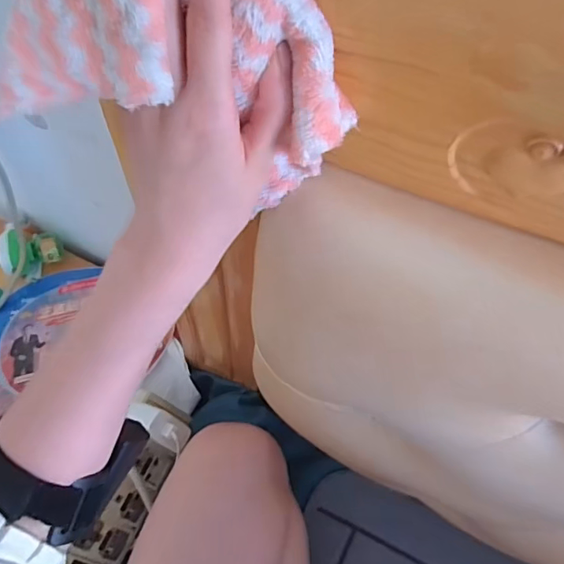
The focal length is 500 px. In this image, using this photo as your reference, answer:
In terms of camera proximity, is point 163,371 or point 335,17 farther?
point 163,371

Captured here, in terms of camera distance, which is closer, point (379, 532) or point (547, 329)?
point (547, 329)

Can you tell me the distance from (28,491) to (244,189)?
183 millimetres

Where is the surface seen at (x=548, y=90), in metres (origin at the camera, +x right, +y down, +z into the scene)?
(0.097, -0.070, 0.176)

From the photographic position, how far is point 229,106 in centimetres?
19.5

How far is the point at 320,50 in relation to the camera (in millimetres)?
191

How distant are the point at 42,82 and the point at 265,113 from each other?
0.092 metres

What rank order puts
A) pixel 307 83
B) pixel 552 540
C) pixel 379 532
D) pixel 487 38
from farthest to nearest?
pixel 379 532 → pixel 552 540 → pixel 307 83 → pixel 487 38

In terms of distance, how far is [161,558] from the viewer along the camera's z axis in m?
0.485

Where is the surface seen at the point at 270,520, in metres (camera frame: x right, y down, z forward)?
(-0.011, 0.224, 0.500)

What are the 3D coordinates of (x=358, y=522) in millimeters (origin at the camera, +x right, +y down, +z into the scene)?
(86, 264, 585)

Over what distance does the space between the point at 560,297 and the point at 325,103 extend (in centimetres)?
13.2

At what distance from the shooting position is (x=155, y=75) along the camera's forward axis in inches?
6.89

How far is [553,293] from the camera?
0.220m

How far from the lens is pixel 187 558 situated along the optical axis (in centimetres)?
48.6

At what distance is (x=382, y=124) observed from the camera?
222 millimetres

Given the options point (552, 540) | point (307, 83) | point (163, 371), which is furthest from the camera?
point (163, 371)

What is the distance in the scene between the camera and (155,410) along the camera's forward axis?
0.549m

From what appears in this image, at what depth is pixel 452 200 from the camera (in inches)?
9.37

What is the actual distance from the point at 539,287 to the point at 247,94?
0.506 ft

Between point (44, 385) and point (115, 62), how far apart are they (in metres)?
0.172

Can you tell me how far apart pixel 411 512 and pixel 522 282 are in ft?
1.451

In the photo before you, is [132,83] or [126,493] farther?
[126,493]
